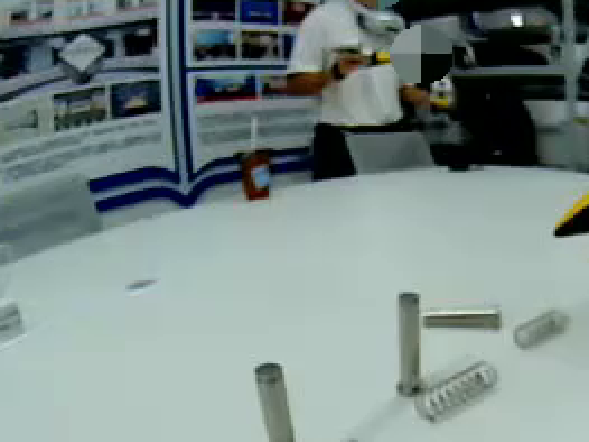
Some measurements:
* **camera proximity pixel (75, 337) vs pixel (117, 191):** pixel (75, 337)
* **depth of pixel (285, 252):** 0.60 m
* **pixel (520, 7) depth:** 2.44 m
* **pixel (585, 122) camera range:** 2.21 m
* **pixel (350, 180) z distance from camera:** 1.34 m
